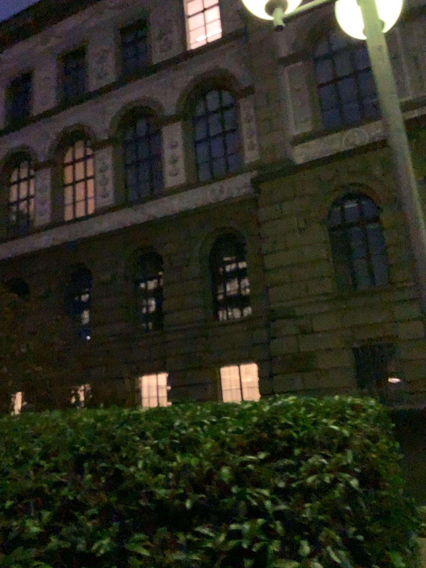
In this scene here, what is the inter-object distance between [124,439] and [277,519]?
2.88 ft

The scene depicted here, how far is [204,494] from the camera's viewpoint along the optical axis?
1736 mm

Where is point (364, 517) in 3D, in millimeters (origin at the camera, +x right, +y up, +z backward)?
(511, -804, -1603)

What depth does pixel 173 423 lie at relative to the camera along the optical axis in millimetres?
2287

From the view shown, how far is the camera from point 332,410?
229cm

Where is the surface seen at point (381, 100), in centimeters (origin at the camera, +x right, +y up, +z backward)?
(101, 106, -284)

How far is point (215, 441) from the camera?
2012 mm

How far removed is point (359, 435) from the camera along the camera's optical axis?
1980 mm

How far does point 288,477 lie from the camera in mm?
1695

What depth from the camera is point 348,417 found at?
7.15 ft

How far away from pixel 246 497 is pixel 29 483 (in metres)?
0.94

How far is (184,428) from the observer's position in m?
2.21

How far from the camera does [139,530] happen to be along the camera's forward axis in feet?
5.41

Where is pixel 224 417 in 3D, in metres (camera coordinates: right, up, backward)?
(0.06, -0.66, -2.27)

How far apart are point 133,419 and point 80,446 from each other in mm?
339
